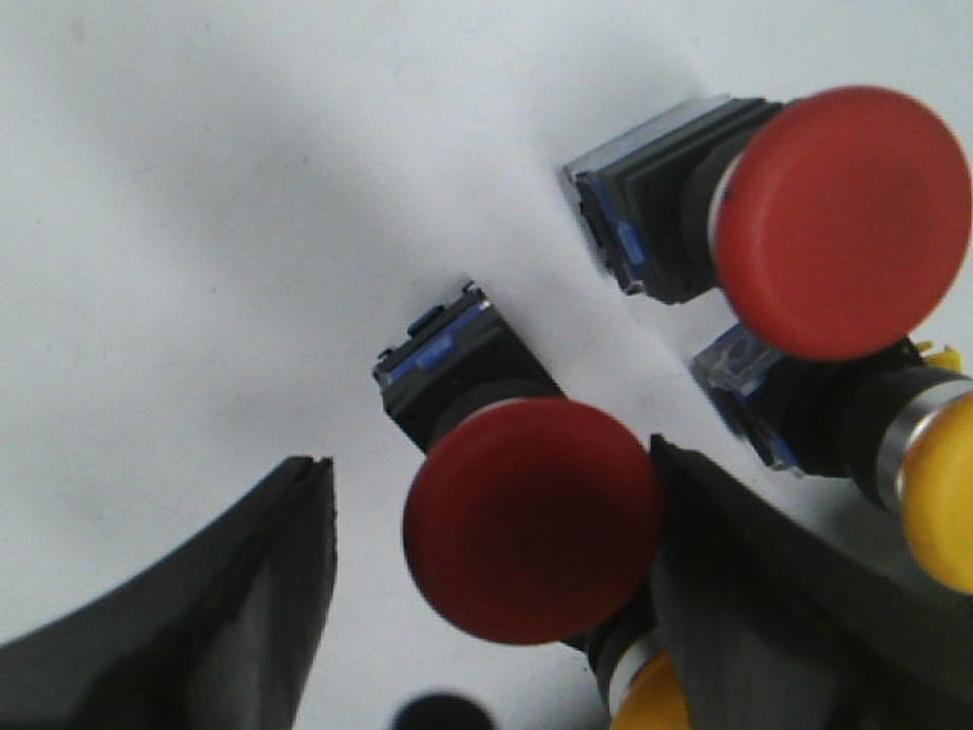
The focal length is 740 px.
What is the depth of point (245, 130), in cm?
15.6
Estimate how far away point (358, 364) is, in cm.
17.3
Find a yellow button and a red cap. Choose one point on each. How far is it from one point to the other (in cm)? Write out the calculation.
Yellow button: pixel (937, 470), depth ≈ 11.9 cm
Red cap: pixel (843, 227), depth ≈ 10.3 cm
Gap in the image plane ≈ 4.3 cm
Depth gap = 11.9 − 10.3 = 1.6 cm
Total distance = √(gap in the image plane² + depth gap²) = √(4.3² + 1.6²) = 4.6 cm
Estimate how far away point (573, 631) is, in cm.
11.1
